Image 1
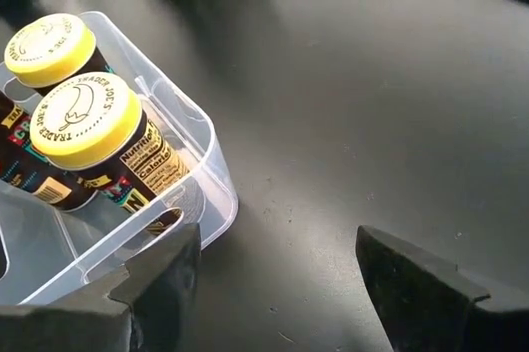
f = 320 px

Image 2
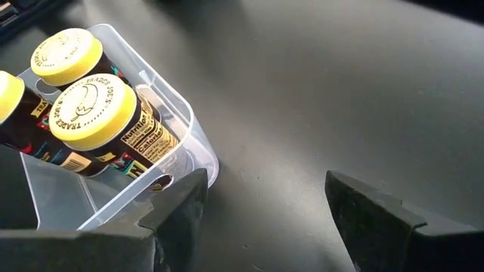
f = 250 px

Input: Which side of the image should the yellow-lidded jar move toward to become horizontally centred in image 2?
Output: right
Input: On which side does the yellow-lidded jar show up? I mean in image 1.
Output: left
